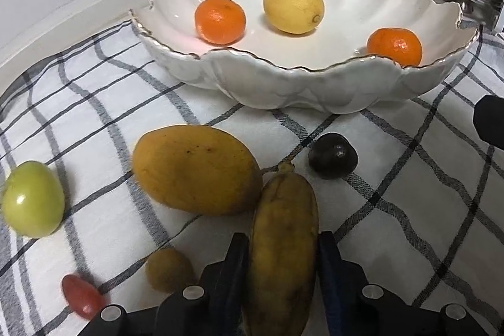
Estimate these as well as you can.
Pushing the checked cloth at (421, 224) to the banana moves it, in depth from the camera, closer
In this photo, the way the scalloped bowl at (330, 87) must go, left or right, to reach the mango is left.
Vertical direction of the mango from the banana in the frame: up
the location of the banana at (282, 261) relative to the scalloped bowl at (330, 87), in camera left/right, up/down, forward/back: 0.02 metres to the left, 0.07 metres down and 0.03 metres back
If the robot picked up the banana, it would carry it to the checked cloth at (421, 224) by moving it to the right in the frame.
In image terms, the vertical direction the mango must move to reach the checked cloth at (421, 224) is down.
